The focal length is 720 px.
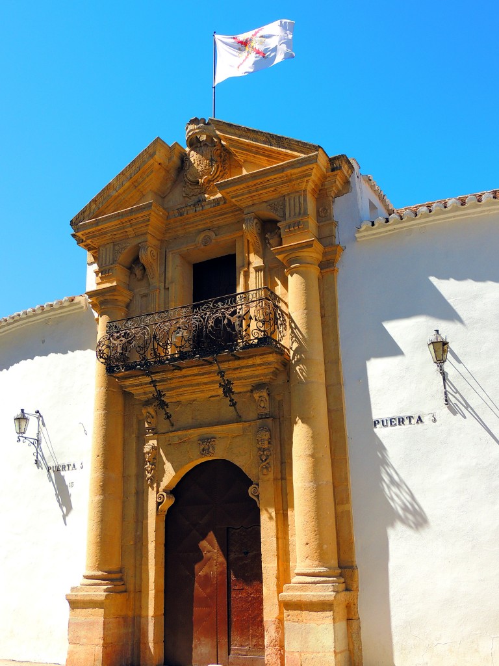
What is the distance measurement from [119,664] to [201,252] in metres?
5.94

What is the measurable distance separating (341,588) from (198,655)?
7.67 ft

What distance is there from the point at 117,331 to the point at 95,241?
200 centimetres

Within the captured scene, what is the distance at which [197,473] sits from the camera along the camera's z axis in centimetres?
1018

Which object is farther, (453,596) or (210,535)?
(210,535)

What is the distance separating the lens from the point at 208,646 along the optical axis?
9312mm

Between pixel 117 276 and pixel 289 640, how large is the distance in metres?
5.94

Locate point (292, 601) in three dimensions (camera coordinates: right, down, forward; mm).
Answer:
(497, 3081, 8281)

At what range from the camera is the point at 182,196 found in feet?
37.5

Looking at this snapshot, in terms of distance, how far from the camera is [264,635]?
8.82 m

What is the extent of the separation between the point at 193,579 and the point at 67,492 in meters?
2.66

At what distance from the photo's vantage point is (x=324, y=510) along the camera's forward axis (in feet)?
28.6

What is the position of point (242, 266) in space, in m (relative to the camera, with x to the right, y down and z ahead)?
(-0.11, -0.96, 10.46)

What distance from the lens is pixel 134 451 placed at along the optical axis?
10.5m

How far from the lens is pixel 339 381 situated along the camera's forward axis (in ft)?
30.8

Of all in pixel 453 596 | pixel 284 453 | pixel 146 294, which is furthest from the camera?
pixel 146 294

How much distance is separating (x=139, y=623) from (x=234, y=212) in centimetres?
597

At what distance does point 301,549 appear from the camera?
865 centimetres

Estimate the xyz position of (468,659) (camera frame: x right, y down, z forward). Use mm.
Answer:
(2352, 3512, 7750)

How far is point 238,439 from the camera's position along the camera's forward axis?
9734 millimetres

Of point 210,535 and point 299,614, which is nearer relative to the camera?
point 299,614

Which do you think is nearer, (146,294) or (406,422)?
(406,422)

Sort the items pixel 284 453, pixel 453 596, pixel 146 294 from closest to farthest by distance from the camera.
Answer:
1. pixel 453 596
2. pixel 284 453
3. pixel 146 294
